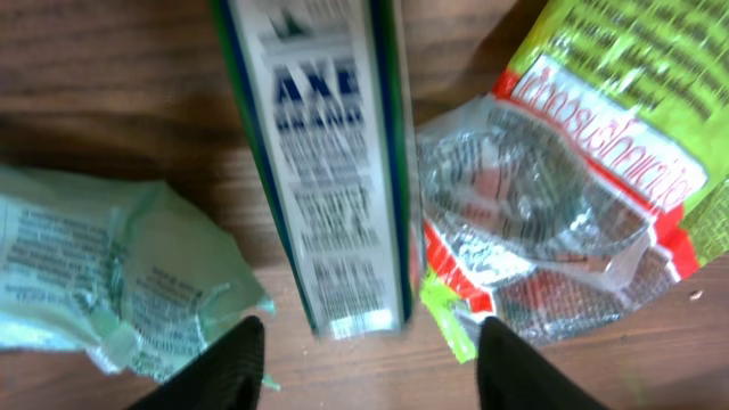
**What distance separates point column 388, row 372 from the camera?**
241 mm

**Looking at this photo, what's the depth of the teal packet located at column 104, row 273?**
94 mm

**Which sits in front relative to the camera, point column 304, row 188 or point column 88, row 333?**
point column 304, row 188

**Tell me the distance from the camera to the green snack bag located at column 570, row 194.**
92 mm

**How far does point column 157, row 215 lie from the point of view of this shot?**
104 mm

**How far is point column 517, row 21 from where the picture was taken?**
95 mm

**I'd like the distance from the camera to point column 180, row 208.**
110 mm

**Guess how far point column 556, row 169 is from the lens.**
91 mm

